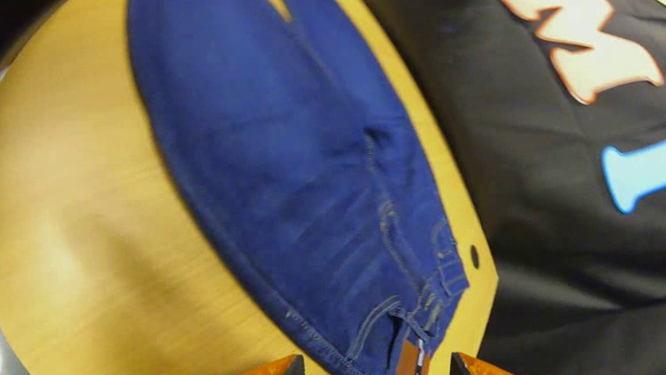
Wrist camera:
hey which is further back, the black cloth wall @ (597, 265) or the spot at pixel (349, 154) It would be the black cloth wall @ (597, 265).
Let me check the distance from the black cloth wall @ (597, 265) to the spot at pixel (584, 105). 45.7 cm or so.
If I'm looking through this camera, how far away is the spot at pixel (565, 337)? Roughly 49.5 cm.
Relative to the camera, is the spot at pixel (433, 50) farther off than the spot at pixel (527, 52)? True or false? True
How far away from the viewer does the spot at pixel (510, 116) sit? 49.8 cm or so.
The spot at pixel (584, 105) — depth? Depth: 39.4 cm.
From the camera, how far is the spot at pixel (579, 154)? Estimated at 42.9 cm.
